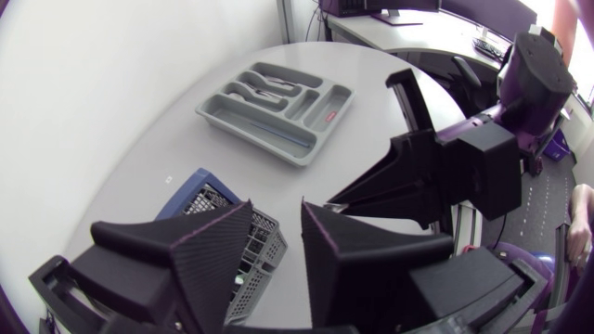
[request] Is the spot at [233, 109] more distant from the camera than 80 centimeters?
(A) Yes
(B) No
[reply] (B)
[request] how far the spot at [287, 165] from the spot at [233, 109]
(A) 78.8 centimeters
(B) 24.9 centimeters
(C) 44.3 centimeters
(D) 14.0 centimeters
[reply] (B)
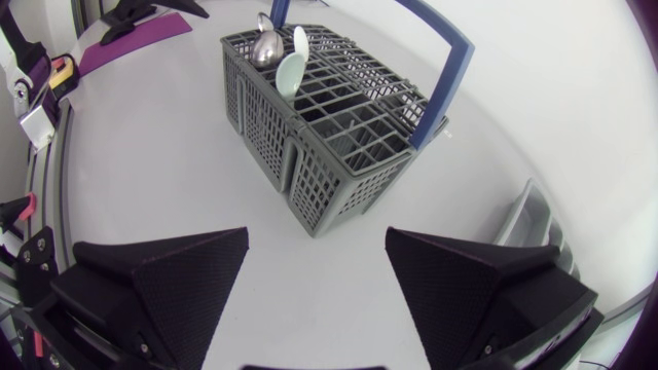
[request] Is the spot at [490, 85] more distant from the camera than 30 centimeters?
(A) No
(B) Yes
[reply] (B)
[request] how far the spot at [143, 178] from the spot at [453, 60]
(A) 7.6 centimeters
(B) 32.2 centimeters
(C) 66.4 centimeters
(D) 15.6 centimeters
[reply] (B)
